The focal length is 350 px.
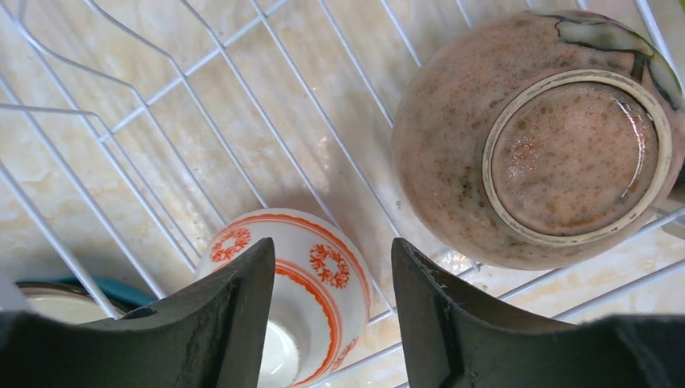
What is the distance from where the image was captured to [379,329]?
0.840 feet

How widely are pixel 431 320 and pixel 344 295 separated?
0.349 feet

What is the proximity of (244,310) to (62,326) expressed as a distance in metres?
0.063

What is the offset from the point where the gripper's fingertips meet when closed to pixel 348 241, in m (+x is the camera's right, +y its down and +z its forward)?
(0.007, 0.007, 0.064)

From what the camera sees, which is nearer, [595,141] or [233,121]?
[595,141]

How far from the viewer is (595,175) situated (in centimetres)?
12.9

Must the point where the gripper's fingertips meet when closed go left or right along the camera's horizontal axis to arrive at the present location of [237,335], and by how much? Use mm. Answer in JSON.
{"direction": "left", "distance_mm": 24}

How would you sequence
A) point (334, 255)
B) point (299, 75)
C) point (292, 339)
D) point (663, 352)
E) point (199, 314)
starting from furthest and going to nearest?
point (299, 75)
point (334, 255)
point (292, 339)
point (199, 314)
point (663, 352)

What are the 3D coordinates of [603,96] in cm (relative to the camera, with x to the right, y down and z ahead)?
(9.3, -3.5, 12.3)

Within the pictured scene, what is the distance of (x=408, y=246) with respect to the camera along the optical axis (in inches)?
5.08

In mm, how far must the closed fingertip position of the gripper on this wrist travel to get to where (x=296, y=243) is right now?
45

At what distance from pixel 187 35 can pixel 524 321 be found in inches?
9.57

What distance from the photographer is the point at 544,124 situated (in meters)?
0.127

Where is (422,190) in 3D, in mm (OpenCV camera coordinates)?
(33, -2, 145)

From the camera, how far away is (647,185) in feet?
0.421

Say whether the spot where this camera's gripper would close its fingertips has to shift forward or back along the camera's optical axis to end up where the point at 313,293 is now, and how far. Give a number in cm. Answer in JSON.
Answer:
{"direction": "forward", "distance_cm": 3.1}

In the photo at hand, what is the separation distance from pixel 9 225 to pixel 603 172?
385mm

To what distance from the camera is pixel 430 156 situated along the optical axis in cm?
13.8

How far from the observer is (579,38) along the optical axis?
12.4 centimetres

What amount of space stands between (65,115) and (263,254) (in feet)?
0.726

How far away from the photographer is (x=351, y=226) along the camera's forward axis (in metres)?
0.241

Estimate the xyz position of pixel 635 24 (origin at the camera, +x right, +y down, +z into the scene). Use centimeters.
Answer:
(16.6, -9.8, 19.7)

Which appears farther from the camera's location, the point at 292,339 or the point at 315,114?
the point at 315,114

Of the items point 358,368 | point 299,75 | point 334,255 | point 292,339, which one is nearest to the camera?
point 292,339

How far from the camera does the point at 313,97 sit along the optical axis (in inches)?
8.72

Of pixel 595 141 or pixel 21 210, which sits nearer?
pixel 595 141

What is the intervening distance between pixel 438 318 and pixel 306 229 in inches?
4.90
